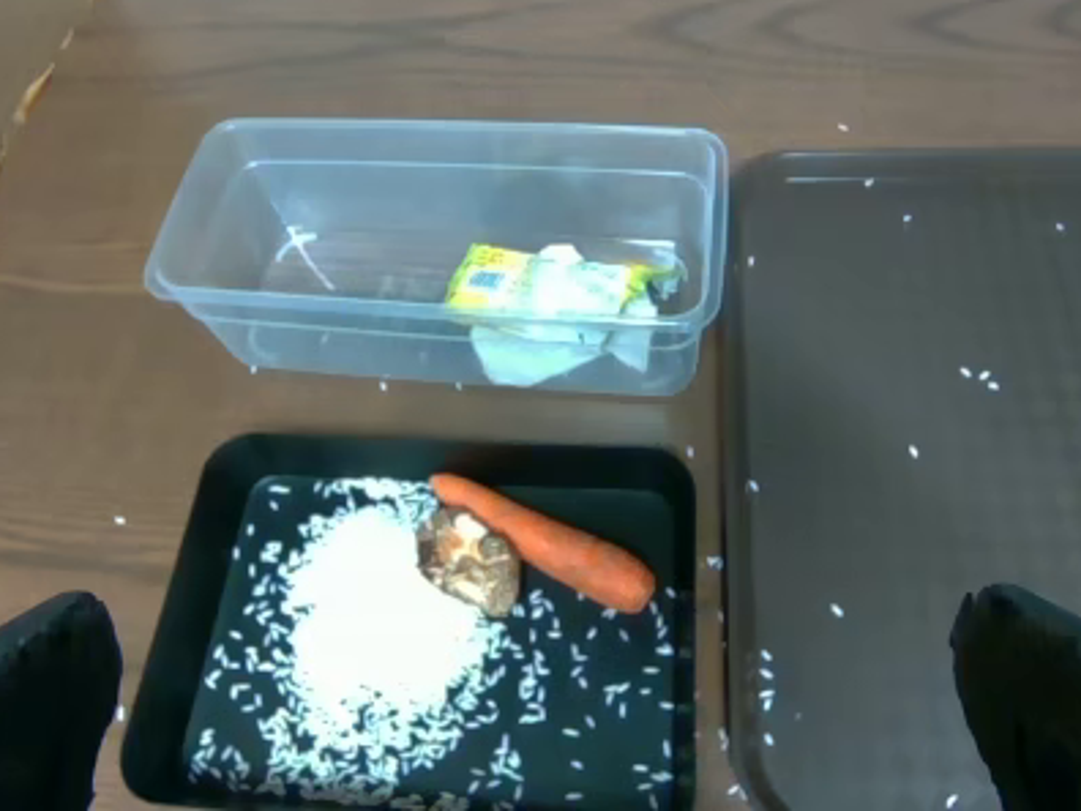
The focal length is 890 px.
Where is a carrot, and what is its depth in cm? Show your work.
Pixel: (560, 550)
Edges: (435, 488), (650, 595)
Span in pixels = sqrt((650 - 435)^2 + (595 - 488)^2) = 240 px
Actual span: about 13.0 cm
Distance = focal length * actual span / span in pixels = 890 * 13.0 / 240 = 48.2 cm
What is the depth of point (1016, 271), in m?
0.536
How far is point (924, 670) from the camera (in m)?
0.427
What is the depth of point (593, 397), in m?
0.530
